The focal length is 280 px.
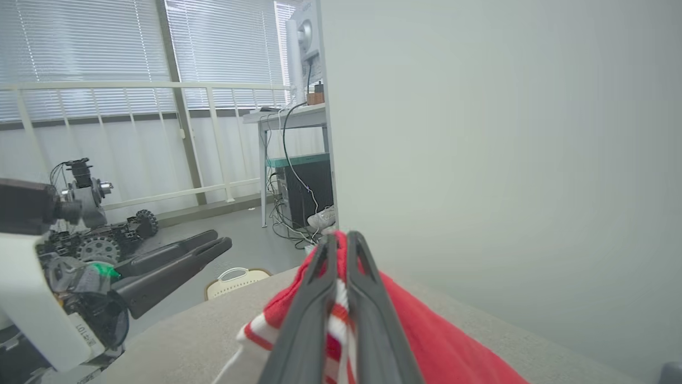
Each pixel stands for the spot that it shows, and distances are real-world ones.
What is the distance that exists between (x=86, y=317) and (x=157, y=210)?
2.843 metres

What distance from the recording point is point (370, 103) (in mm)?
887

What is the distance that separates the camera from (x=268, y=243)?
1841 millimetres

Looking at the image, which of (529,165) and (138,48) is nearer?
(529,165)

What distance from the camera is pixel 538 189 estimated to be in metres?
0.566

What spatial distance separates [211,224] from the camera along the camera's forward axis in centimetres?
236.8

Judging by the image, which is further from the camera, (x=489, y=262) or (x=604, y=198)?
(x=489, y=262)

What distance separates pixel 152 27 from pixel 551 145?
2.950 m

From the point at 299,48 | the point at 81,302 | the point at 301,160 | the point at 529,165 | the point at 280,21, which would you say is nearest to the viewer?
the point at 81,302

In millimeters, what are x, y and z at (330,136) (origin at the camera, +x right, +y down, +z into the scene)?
(-44, -212, 1082)

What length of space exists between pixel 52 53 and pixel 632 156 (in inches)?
125.77

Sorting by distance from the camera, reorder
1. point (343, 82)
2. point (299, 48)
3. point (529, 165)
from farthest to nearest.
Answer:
point (299, 48) → point (343, 82) → point (529, 165)

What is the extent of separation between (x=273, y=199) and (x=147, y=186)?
1.172 m

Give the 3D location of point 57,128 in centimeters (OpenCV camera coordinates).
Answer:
(-218.0, -49.1, 206.8)

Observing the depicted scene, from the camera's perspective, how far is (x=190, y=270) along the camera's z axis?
19.8 cm

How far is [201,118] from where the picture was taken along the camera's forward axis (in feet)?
8.716

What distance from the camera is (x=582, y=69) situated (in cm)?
48.2

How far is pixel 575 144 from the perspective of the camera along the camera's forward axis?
50.8 centimetres

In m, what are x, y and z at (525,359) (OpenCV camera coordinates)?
(0.224, 0.202, 0.314)

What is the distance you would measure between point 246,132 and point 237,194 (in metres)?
0.652

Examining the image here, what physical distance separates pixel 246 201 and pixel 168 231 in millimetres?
847

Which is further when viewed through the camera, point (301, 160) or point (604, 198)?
point (301, 160)

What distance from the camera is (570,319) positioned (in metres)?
0.546
